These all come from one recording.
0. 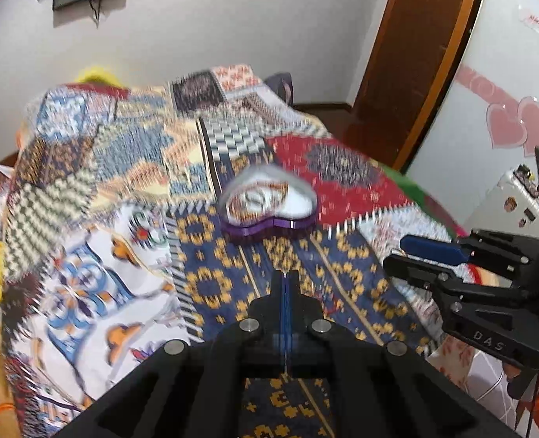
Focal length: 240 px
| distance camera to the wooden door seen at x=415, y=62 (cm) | 122 |
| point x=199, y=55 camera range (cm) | 112 |
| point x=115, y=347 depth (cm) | 12 |
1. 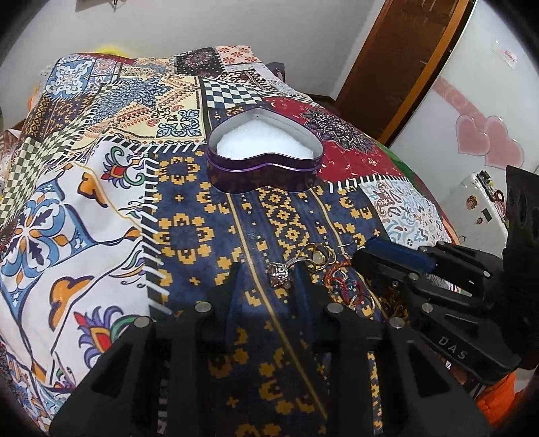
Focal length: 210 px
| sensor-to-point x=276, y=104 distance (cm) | 27 |
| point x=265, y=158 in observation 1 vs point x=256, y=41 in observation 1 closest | point x=265, y=158 in observation 1 |
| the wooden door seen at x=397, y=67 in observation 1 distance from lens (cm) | 109 |
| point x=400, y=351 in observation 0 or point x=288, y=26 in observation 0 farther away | point x=288, y=26 in observation 0 |
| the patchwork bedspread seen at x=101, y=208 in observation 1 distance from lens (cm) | 11 |
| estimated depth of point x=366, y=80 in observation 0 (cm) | 172 |
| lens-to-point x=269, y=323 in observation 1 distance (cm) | 11 |
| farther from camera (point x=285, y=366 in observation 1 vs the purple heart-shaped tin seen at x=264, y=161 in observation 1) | purple heart-shaped tin seen at x=264, y=161 in observation 1 |
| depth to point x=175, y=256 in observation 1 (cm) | 12 |
